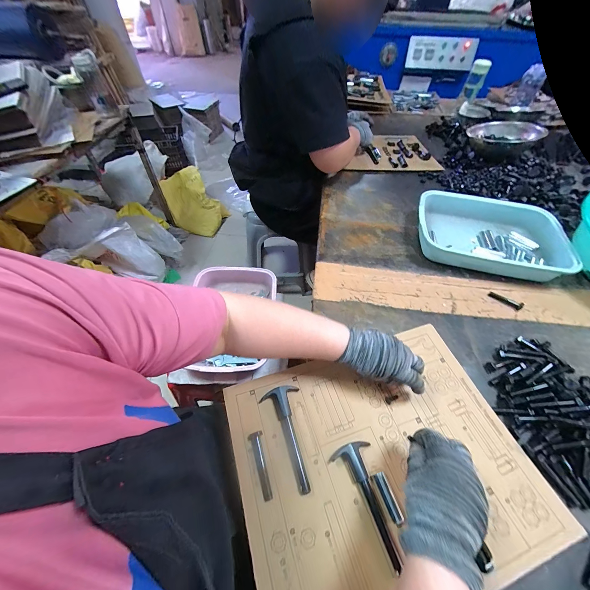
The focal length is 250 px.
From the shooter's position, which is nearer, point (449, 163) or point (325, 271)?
point (325, 271)

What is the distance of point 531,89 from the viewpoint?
114.7 centimetres

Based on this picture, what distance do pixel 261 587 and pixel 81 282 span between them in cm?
34.9

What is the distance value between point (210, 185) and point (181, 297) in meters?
2.337

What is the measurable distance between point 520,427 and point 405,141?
1.060 metres

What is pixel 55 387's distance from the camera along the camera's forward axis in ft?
0.488

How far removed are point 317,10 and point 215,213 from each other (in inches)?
51.76

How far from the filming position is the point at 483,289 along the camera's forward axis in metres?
0.545

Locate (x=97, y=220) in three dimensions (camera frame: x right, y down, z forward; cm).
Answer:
(-99.1, -37.4, 126.2)

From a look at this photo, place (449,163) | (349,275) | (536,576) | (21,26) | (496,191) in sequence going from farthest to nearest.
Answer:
(21,26), (449,163), (496,191), (349,275), (536,576)

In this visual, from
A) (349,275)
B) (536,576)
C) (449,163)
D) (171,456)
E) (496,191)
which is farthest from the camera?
(449,163)

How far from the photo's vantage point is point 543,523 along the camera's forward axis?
0.306 m

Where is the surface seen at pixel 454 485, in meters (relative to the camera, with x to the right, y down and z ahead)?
(0.148, 0.177, 0.232)

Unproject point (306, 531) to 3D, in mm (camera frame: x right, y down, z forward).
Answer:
(14, 275, 293)

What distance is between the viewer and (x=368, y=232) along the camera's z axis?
65.7 cm

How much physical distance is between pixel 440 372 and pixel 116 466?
43.4 centimetres

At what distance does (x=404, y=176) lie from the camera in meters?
0.867

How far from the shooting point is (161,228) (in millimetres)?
1516

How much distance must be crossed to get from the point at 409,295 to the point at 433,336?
4.36 inches

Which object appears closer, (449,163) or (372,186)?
(372,186)

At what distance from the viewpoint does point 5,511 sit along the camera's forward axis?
118mm

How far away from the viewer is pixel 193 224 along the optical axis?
1870 millimetres

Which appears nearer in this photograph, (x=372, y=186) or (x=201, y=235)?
(x=372, y=186)
